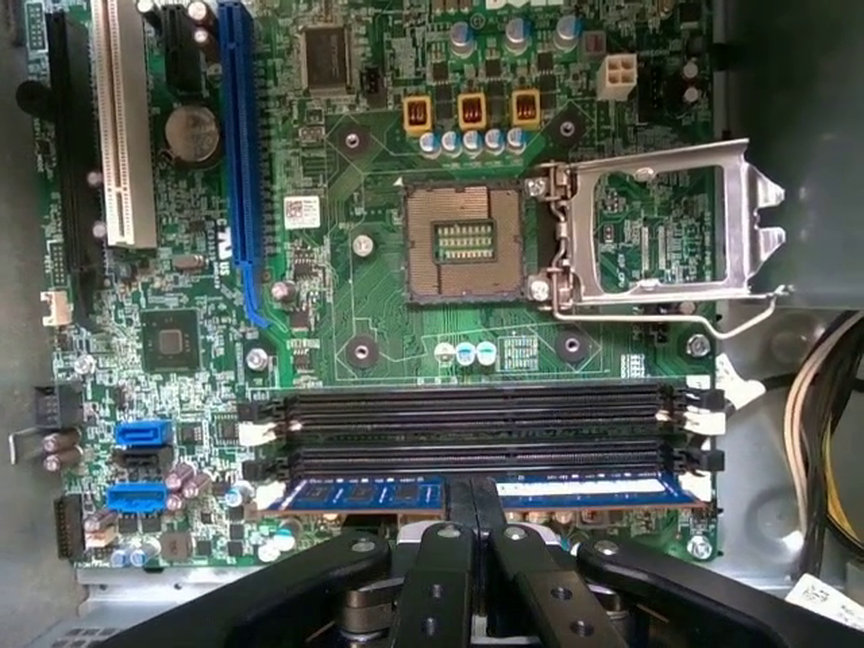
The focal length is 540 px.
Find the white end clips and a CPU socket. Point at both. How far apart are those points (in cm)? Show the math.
White end clips: at (695, 420), depth ≈ 17.3 cm
CPU socket: at (466, 242), depth ≈ 18.8 cm
Difference across the image ≈ 9.5 cm
Depth difference = 18.8 − 17.3 = 1.5 cm
Distance = √(difference across the image² + depth difference²) = √(9.5² + 1.5²) = 9.6 cm
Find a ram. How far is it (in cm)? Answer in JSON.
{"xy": [366, 492], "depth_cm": 18.2}
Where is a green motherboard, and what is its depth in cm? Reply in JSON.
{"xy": [338, 324], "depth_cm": 19.4}
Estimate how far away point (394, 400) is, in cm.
18.9
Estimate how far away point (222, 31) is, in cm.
18.1
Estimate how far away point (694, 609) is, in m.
0.089
